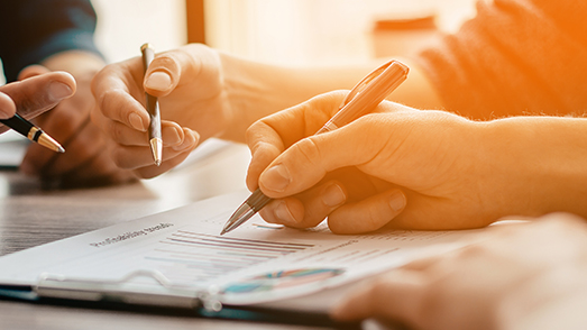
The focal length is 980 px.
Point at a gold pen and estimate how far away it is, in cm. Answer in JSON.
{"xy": [339, 119], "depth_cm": 55.5}
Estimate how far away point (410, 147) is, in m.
0.502
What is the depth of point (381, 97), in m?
0.560
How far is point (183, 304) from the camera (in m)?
0.394
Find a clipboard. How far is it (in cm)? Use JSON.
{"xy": [195, 267], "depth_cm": 44.1}
